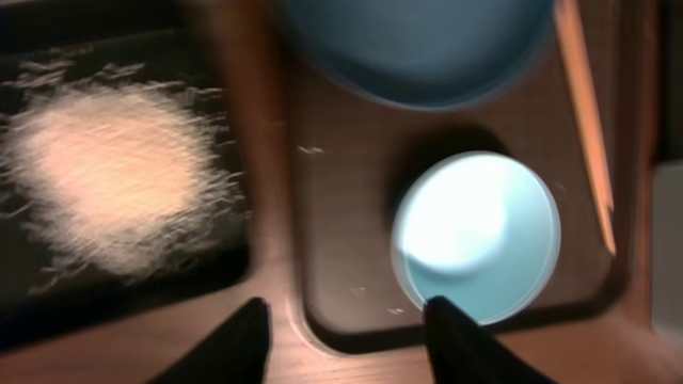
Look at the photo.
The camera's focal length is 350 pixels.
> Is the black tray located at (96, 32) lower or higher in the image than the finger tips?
higher
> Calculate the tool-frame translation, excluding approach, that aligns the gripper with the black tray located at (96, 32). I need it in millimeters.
left: 162 / up: 68
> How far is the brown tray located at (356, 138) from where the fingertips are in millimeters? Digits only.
186
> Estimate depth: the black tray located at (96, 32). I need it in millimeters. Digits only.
225
